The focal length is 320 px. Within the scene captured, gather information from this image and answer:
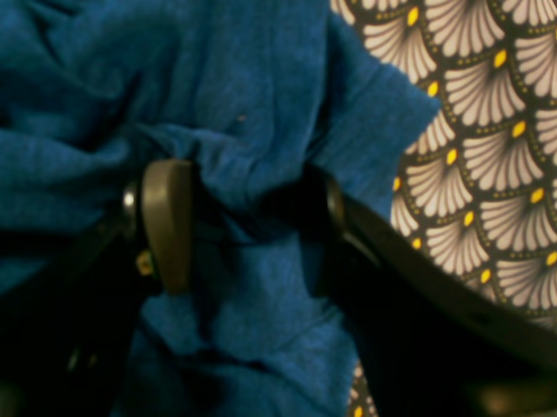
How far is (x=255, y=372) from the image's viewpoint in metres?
0.11

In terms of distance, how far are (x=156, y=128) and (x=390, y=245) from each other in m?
0.07

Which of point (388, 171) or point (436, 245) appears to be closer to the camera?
point (388, 171)

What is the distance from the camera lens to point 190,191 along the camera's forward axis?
90 mm

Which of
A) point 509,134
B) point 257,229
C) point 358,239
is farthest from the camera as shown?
point 509,134

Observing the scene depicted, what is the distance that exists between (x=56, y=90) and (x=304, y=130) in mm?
70

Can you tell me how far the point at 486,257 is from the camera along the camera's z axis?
0.492 ft

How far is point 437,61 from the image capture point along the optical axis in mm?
129

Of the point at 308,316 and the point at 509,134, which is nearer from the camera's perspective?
the point at 308,316

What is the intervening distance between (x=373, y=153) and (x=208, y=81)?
5.6 cm

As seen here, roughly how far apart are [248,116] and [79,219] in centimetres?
5.9

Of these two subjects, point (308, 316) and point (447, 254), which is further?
point (447, 254)

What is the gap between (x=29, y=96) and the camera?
3.16 inches

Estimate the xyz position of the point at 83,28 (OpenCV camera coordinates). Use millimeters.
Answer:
(-52, -48, 79)

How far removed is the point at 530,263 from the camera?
0.498ft

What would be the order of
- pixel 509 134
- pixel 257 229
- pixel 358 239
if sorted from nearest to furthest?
pixel 358 239, pixel 257 229, pixel 509 134

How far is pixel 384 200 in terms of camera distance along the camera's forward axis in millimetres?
115

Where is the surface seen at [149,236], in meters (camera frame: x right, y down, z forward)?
(-0.032, 0.007, 0.075)

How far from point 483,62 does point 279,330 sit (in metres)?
0.13

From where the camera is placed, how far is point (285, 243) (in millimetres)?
104

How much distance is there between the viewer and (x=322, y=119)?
101 mm

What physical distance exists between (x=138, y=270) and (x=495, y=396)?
0.07 metres

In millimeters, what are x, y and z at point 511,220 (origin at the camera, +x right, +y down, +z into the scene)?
(99, 5, 147)
